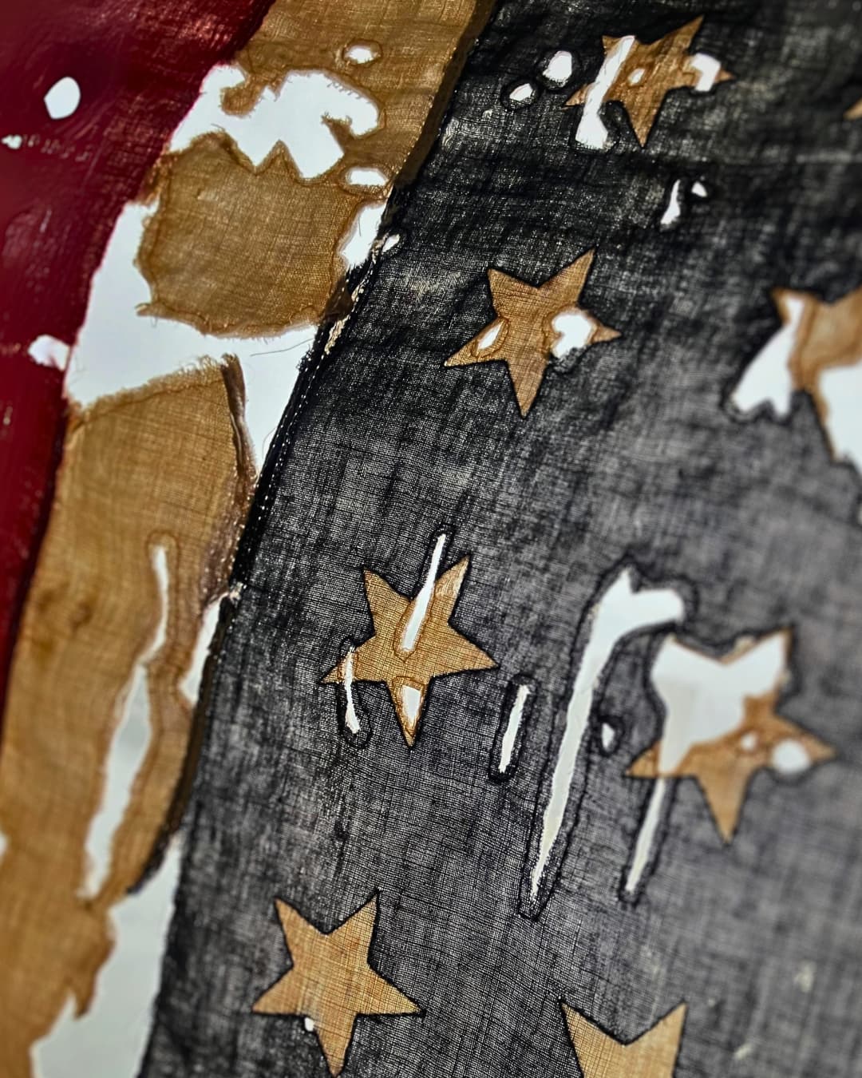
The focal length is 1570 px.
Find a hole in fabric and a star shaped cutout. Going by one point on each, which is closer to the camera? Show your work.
Hole in fabric: at (127, 746), depth ~ 62.0 cm
Star shaped cutout: at (741, 759), depth ~ 50.6 cm
Comparison: 50.6 < 62.0
Closer to the camera: star shaped cutout
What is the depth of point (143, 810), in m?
0.616
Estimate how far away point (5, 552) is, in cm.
63.9
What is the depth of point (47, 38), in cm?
66.3
